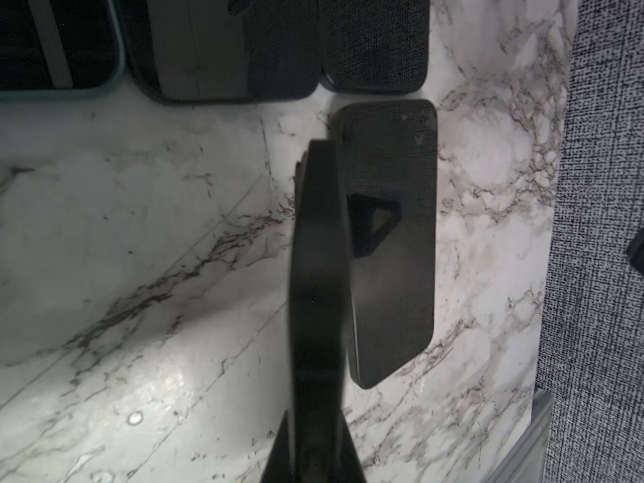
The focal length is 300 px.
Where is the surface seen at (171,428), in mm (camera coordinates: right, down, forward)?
(-61, 71, 115)

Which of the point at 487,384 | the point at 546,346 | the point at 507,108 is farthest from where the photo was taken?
the point at 546,346

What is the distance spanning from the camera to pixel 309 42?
12.2 cm

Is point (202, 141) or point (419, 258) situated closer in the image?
point (202, 141)

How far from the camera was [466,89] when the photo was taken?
20.5 cm

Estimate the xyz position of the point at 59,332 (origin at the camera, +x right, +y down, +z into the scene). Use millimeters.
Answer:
(-84, 27, 90)

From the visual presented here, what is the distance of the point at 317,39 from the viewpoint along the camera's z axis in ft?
0.41

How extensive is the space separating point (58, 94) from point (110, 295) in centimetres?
5.7

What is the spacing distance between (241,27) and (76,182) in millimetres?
72

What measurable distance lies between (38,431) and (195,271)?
0.07 m

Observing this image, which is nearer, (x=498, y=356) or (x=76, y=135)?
(x=76, y=135)

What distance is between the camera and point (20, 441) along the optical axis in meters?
0.09

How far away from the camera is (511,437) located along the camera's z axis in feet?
1.20

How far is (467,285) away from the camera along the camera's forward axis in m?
0.24

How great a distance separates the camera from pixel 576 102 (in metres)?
0.36

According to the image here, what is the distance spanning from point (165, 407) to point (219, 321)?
3.7 centimetres

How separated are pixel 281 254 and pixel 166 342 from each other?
0.06 meters

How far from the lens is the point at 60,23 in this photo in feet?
0.25

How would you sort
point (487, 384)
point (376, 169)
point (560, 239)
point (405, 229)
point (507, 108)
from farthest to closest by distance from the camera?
point (560, 239) → point (487, 384) → point (507, 108) → point (405, 229) → point (376, 169)

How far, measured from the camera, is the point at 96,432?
99 millimetres

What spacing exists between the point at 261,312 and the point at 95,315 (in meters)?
0.06

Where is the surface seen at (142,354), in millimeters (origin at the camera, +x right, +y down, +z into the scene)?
(-66, 39, 106)
